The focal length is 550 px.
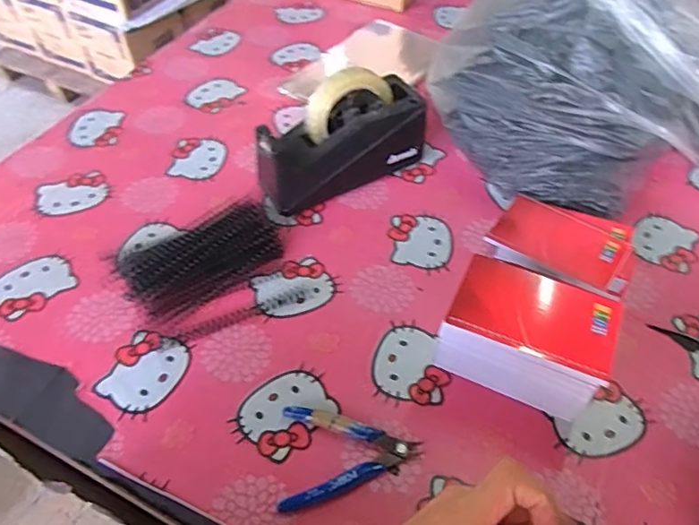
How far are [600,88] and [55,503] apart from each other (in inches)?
57.63

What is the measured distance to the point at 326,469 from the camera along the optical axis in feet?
1.544

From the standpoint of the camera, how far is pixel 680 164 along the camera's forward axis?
2.295 ft

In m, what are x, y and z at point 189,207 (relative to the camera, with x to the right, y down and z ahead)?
(-0.194, -0.067, 0.687)

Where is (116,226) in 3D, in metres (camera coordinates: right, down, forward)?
(-0.272, -0.043, 0.668)

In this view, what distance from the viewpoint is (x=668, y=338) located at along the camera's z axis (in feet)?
1.755

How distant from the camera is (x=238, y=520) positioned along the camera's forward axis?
1.476 feet

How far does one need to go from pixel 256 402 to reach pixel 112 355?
0.155 m

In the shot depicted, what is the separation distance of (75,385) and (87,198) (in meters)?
0.269

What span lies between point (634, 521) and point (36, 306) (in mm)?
598

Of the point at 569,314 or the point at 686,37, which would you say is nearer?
the point at 569,314

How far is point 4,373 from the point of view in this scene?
548mm

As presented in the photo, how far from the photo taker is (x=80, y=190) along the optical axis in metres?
0.714

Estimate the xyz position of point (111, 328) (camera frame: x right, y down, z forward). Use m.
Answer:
(-0.238, 0.066, 0.571)

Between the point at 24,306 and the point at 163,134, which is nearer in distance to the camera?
the point at 24,306

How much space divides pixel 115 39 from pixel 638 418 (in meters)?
2.262

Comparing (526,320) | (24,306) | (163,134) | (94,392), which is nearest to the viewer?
(526,320)

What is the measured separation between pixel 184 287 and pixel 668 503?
48.4 cm

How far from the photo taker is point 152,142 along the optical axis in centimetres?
77.5

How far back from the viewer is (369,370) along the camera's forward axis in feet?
1.734

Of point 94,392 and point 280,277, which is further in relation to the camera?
point 280,277

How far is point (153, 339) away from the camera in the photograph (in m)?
0.561

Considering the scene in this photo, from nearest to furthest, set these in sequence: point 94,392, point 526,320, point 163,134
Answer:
point 526,320 → point 94,392 → point 163,134
